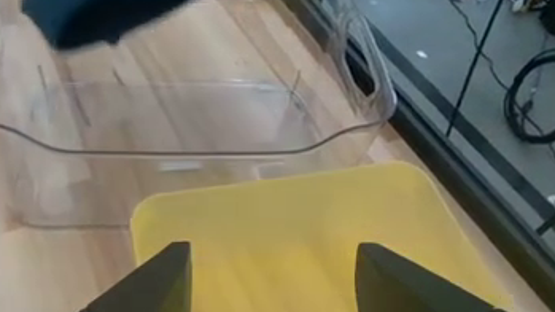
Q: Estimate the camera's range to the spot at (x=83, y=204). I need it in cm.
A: 35.1
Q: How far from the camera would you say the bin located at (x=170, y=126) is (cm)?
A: 41.8
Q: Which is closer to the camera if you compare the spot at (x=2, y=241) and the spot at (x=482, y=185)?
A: spot at (x=2, y=241)
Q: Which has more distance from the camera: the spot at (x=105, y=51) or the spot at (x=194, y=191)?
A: spot at (x=105, y=51)
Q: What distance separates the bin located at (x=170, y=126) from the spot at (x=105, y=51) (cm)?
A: 11.2
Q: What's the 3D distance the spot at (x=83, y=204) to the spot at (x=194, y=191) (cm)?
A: 10.4
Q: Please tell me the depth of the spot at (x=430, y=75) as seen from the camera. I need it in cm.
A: 202.9
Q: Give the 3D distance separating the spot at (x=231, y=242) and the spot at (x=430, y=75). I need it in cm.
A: 182.8
